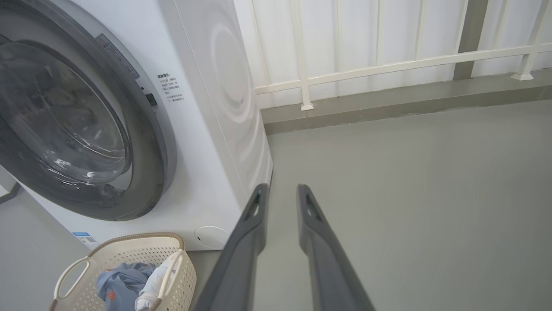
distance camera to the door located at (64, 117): 0.462 metres
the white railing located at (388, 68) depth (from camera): 1.047 metres
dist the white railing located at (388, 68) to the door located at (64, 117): 1.239 metres
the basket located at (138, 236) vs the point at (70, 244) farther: the point at (70, 244)
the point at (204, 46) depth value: 0.392 metres
